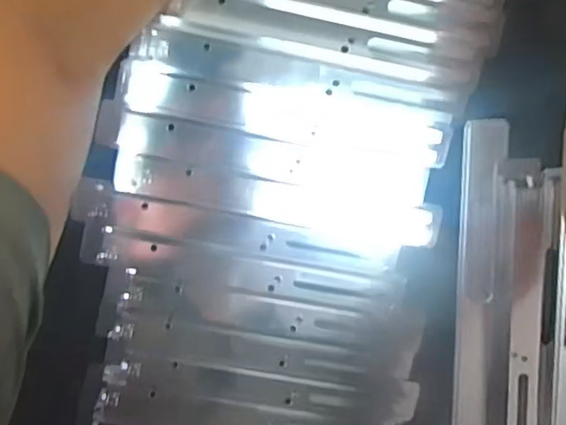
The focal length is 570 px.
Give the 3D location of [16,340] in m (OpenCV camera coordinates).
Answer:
(-0.093, 0.044, 0.195)

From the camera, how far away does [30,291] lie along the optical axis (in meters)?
0.201

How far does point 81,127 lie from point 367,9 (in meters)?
0.186

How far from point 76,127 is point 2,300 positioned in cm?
8.6

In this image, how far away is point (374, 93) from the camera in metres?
0.351

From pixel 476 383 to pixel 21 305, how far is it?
0.321 meters

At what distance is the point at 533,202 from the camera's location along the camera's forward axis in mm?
377

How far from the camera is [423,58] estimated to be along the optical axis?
0.348 m

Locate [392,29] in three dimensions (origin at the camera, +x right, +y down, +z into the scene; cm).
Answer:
(6.4, -10.9, 34.0)

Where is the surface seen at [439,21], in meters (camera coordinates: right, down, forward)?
(0.091, -0.114, 0.343)

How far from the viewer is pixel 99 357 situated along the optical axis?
1.220ft

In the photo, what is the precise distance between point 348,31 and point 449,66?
65 millimetres

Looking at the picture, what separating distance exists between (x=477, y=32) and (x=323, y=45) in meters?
0.093

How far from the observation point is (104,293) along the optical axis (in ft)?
1.194

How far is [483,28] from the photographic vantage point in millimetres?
353

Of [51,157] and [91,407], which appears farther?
[91,407]

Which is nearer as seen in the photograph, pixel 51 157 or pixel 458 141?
pixel 51 157

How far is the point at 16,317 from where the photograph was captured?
19.2cm

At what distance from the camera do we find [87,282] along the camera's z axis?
0.365m

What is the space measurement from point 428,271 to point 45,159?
266mm
